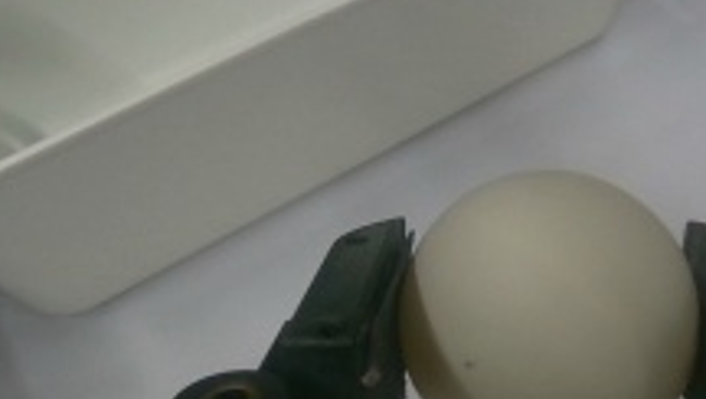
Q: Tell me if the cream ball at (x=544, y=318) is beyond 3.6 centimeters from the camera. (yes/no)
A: yes
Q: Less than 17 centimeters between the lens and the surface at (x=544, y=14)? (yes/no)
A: no
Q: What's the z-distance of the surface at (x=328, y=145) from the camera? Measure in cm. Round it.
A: 27 centimeters
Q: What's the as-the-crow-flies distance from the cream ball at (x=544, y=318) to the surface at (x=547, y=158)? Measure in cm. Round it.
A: 22 centimeters
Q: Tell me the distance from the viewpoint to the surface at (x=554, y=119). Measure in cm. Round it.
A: 30 centimeters
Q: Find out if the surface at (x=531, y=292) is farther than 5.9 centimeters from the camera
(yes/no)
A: yes
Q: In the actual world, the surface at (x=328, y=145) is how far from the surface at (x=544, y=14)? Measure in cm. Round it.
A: 10 centimeters
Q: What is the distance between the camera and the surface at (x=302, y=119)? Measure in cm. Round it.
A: 25 centimeters
